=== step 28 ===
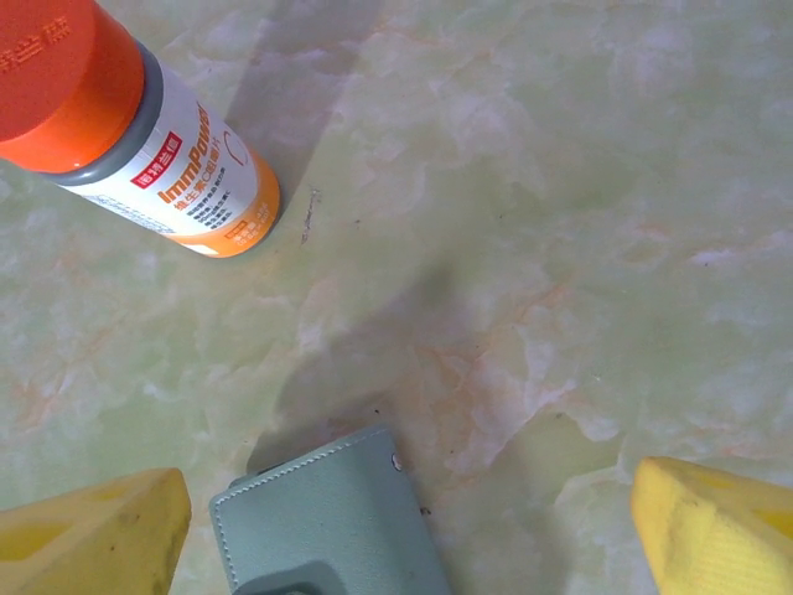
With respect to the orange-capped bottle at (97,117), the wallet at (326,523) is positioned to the right in the frame.
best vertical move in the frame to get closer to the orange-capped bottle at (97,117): up
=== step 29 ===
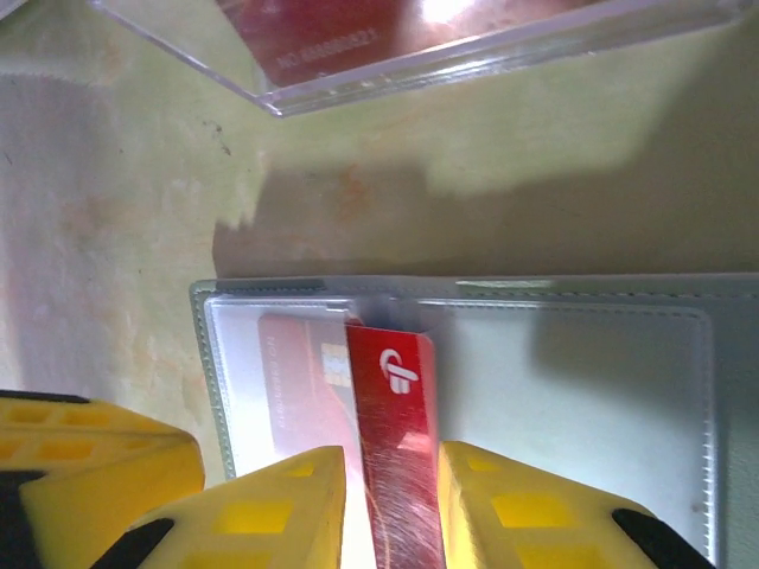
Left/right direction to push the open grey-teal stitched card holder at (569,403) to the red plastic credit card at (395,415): left.
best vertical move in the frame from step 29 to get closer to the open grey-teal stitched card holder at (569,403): up
